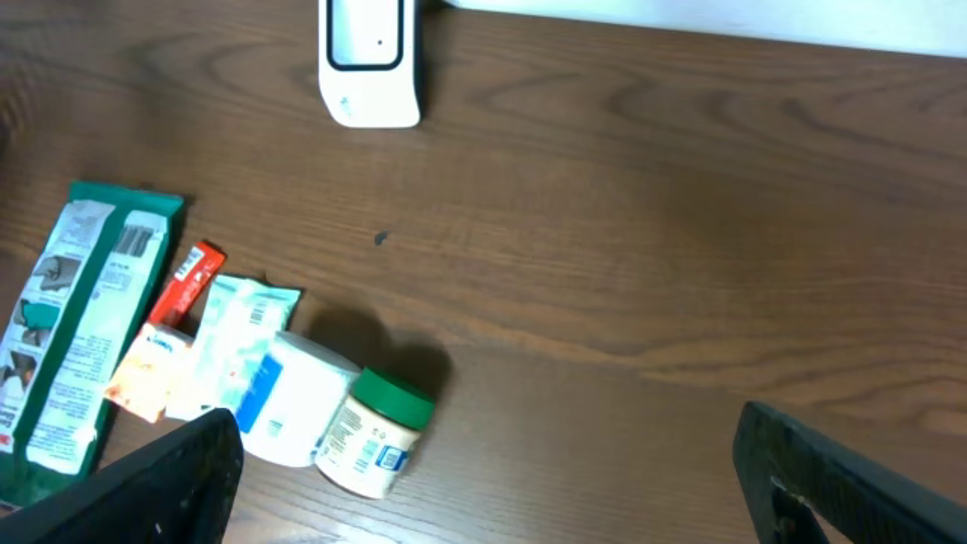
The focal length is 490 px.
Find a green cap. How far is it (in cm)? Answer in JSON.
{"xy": [390, 398], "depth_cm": 37.1}
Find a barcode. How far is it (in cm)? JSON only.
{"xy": [136, 234], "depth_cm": 47.3}
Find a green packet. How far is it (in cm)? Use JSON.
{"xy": [79, 309], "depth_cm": 45.8}
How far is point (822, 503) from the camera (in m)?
0.08
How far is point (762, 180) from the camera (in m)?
0.46
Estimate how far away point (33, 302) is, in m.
0.47
